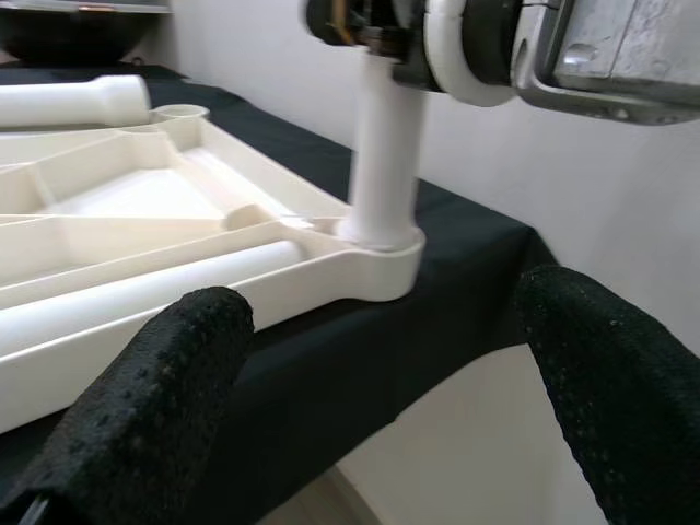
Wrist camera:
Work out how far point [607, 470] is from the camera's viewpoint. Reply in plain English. The z-distance from the camera to point [607, 470] is 7.0 cm.
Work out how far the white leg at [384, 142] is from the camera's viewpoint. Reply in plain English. The z-distance from the camera to the white leg at [384, 142] is 24.3 cm.
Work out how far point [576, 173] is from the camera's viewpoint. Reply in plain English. The z-distance from the camera to point [576, 173] is 37.9 cm.
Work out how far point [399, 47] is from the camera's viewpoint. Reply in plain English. The z-distance from the camera to point [399, 47] is 19.8 cm.
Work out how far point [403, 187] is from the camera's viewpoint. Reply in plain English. The z-distance from the camera to point [403, 187] is 25.9 cm.
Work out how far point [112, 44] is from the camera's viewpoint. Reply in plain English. The z-distance from the camera to point [112, 44] is 87.5 cm.
